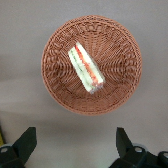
the sandwich at [86, 68] sideways correction ... right 0.01 metres
TCP delta to the basket at [121, 49] ... right 0.12 metres; up 0.12 metres; forward 0.27 metres
Image-frame vertical shift to point the gripper at the sandwich at [86, 68] ... up
TCP to the sandwich at [86, 68] along tool axis ... 0.20 metres
